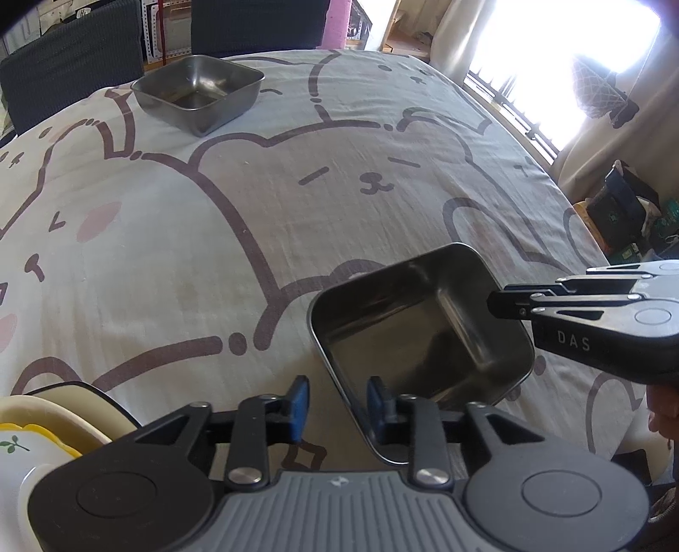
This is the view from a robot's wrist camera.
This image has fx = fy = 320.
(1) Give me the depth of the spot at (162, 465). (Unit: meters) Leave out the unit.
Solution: 0.059
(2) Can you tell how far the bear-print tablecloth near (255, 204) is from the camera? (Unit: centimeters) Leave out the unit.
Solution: 24.8
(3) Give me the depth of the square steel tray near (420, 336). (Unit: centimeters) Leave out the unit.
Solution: 21.6
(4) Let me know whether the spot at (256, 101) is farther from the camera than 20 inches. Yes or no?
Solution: No
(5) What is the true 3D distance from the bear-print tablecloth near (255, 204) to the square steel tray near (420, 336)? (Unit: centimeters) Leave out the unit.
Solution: 16.8
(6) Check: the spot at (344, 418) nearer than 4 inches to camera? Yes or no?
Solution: No
